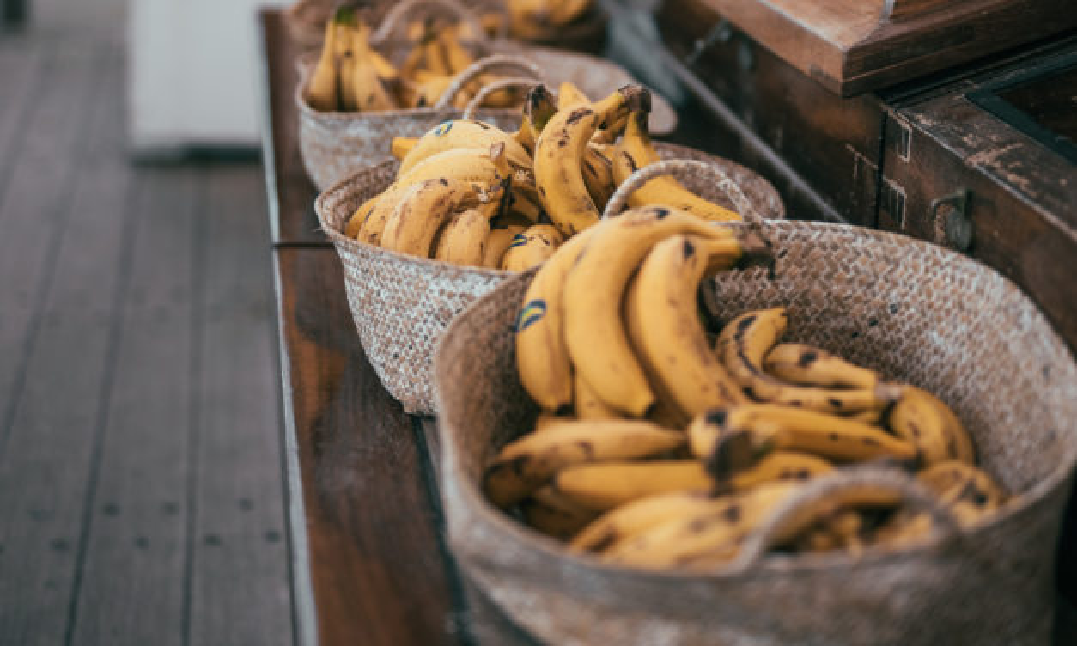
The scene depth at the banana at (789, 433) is 1.17 m.
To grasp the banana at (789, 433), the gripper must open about 0.03 m.
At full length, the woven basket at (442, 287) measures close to 0.36 m.
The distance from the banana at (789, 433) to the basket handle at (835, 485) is 0.15 m.
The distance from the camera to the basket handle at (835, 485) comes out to 1.02 m.
